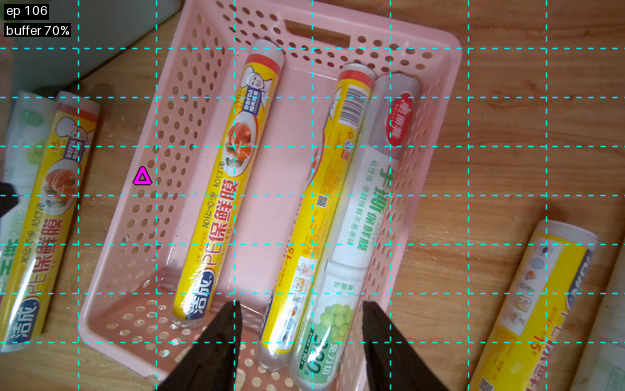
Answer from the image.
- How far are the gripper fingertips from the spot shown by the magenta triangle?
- Roughly 8.4 inches.
